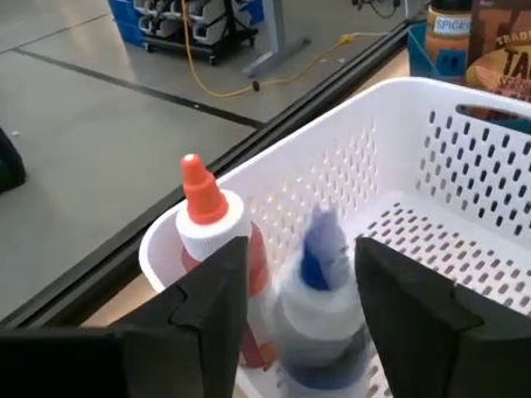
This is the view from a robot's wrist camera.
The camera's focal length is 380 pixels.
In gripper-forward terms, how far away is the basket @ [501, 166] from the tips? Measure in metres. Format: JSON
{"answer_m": 0.113}

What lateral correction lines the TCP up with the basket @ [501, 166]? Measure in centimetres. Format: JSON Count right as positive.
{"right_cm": 12.3}

